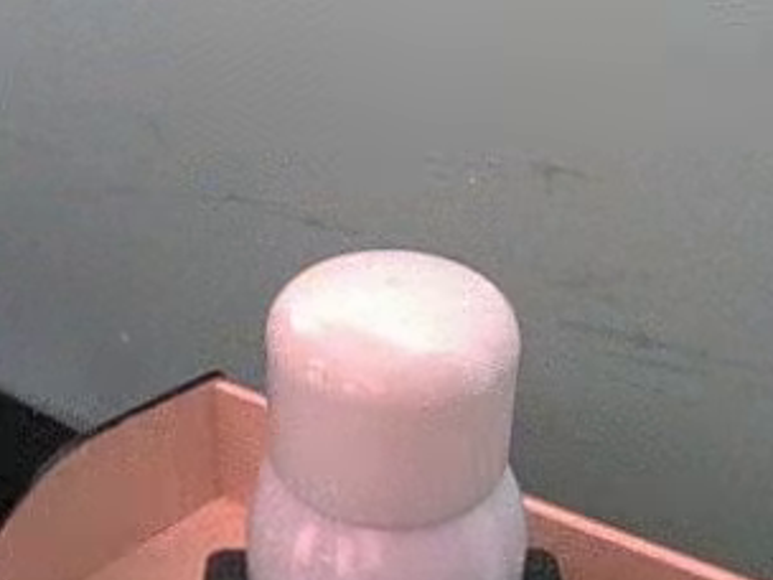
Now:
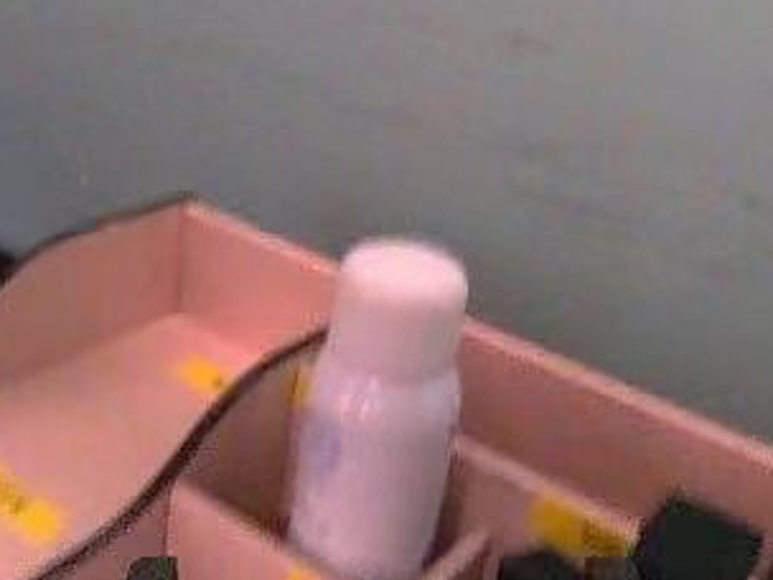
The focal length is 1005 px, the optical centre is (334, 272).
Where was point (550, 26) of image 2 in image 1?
[580, 148]
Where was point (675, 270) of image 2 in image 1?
[759, 403]
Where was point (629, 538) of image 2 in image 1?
out of view
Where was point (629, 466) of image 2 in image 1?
out of view
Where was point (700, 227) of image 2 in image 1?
out of view
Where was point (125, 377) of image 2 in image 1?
out of view
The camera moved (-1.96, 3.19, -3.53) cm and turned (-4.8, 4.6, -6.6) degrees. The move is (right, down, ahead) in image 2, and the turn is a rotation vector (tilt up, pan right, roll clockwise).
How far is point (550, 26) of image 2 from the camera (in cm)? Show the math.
Same point in image 1: (580, 148)
Lens distortion: small
With the camera's turn undone = (580, 148) rotated by (4.8, -4.6, 6.6) degrees = (516, 89)
Parallax in y = 89 - 26 = 63 px
Pixels from centre = 89 - 272 = -183 px
Depth = (focal length * move down - pixels from centre * move ahead) / parallax = (1005 * 3.19 - (-183) * (-3.53)) / 63 = (3205.95 - 645.99) / 63 = 2559.96 / 63 = 40.6 cm
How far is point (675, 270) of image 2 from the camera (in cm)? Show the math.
Same point in image 1: (759, 403)
Lens distortion: small
With the camera's turn undone = (759, 403) rotated by (4.8, -4.6, 6.6) degrees = (651, 357)
Parallax in y = 357 - 270 = 87 px
Pixels from centre = 357 - 272 = 85 px
Depth = (focal length * move down - pixels from centre * move ahead) / parallax = (1005 * 3.19 - 85 * (-3.53)) / 87 = (3205.95 - (-300.05)) / 87 = 3506 / 87 = 40.3 cm
